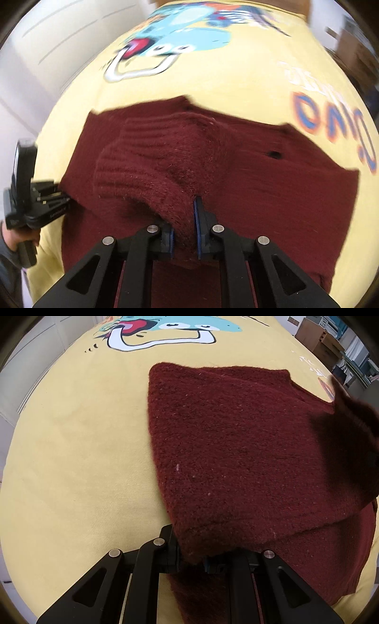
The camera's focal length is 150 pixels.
Prompt: Estimate depth: the surface at (202, 409). Measure in inches.
Response: 4.4 inches.

Prompt: Tell me the distance between the surface at (202, 409) and the surface at (193, 556). Measure in inches.
Response: 4.3 inches.

Prompt: How far back from the lens is the surface at (251, 483)? Measure in inches.
Response: 3.9 inches.

